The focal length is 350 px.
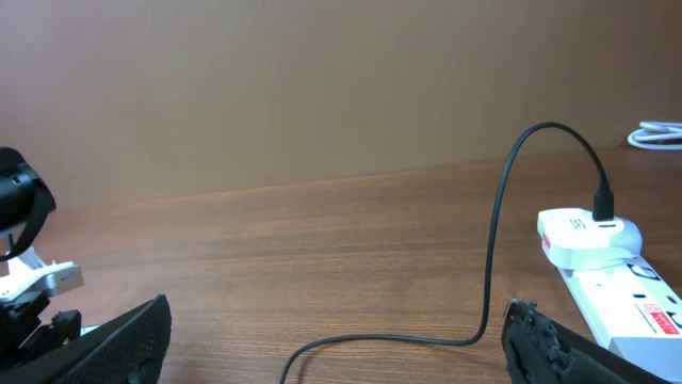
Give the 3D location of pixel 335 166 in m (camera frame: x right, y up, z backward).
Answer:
(-0.005, 0.045, -0.641)

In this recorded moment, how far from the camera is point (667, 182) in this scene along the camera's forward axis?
423 mm

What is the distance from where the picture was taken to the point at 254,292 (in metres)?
0.399

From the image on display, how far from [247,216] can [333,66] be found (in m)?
0.283

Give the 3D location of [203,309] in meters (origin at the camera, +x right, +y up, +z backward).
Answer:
(-0.153, -0.134, -0.390)

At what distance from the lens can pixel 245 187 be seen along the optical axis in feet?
2.275

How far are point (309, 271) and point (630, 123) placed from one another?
53.0cm

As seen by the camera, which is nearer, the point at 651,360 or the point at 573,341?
the point at 573,341

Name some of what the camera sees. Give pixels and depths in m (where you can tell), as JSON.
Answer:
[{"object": "socket", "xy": [612, 278], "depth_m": 0.284}, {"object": "cable", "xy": [488, 278]}]

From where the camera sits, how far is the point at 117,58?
0.614 m

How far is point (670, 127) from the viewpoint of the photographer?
49.3cm

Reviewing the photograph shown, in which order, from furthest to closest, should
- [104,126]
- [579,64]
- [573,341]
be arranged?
1. [104,126]
2. [579,64]
3. [573,341]

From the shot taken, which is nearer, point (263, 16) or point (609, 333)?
point (609, 333)

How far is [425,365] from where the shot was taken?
10.88 inches

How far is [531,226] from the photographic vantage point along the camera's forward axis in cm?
40.3

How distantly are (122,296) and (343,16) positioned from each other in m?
0.501

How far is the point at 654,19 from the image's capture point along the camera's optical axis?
1.508 feet

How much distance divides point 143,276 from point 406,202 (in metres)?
0.388
